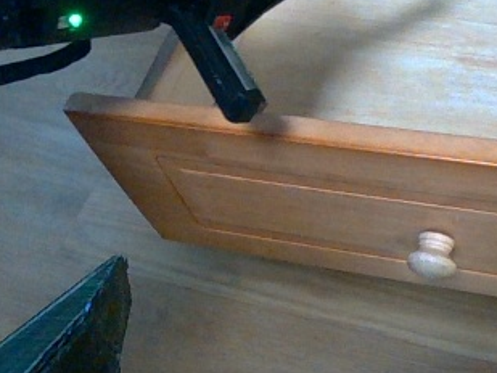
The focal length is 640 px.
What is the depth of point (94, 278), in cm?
9.1
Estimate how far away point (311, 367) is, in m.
0.61
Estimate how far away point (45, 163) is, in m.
0.82
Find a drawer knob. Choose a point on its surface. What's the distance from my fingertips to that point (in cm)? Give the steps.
Where the fingertips would meet: at (377, 274), depth: about 10.0 cm
Drawer knob: at (431, 262), depth: about 30.5 cm
Ahead = object depth - fingertip depth = 30.5 - 10.0 = 20.5 cm
Right of the fingertips: about 4.2 cm
Down from the fingertips: about 4.1 cm
Distance = sqrt(ahead^2 + right^2 + down^2) = sqrt(20.5^2 + 4.2^2 + 4.1^2) = 21.3 cm
